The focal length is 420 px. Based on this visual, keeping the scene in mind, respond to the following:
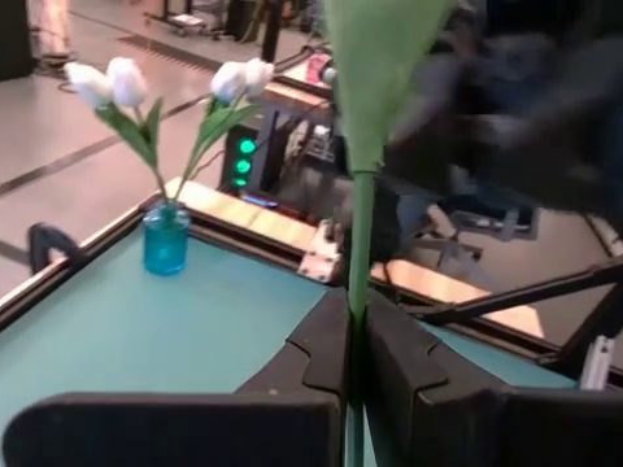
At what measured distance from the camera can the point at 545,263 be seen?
2.650 metres

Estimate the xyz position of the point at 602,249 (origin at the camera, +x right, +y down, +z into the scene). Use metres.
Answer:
(2.153, 0.120, 3.054)

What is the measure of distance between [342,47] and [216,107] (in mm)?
438

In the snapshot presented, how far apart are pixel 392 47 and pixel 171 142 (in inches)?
123.72

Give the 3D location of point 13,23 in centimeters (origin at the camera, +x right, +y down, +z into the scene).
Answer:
(-212.6, -149.7, 300.2)

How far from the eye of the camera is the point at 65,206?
82.98 inches

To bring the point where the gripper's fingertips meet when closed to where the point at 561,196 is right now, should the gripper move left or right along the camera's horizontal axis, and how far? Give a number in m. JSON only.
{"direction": "right", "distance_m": 0.070}

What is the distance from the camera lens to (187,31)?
5.405 meters

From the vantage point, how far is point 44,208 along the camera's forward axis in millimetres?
2058

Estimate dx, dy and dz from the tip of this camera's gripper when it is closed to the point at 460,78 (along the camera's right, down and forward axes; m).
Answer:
(0.044, -0.077, 0.045)

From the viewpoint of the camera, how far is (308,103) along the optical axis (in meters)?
1.604

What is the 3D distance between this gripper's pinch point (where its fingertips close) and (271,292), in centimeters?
55.2

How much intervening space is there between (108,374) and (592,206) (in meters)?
0.498

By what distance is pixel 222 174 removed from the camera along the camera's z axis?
230.1cm

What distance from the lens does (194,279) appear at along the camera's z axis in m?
0.634

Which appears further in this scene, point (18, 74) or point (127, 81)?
point (18, 74)

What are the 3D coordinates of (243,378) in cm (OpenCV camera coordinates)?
(-8.3, 17.8, 51.5)

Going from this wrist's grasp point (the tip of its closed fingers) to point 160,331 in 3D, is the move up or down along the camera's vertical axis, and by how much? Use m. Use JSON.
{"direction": "down", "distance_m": 0.107}

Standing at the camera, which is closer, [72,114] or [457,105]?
[457,105]

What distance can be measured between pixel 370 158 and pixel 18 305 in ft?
1.853

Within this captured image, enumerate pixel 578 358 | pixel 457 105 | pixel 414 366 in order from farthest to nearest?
pixel 578 358 > pixel 457 105 > pixel 414 366

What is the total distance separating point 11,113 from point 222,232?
281.9 cm

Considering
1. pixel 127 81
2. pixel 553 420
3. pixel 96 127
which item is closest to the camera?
pixel 553 420

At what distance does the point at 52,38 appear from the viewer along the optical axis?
3782mm

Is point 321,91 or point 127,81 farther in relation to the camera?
point 321,91

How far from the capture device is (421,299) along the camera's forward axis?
0.695 meters
